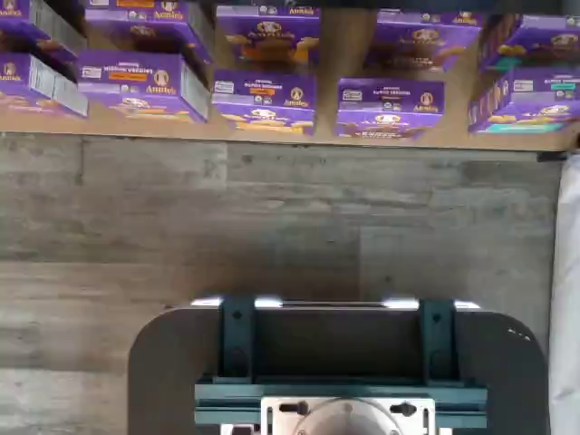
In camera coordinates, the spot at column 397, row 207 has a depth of 999 mm.
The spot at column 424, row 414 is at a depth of 593 mm.
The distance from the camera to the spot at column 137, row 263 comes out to 1012 mm.
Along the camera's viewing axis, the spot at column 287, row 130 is 884 mm out.
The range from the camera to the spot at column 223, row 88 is 726 mm.
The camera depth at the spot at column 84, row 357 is 1016 mm.
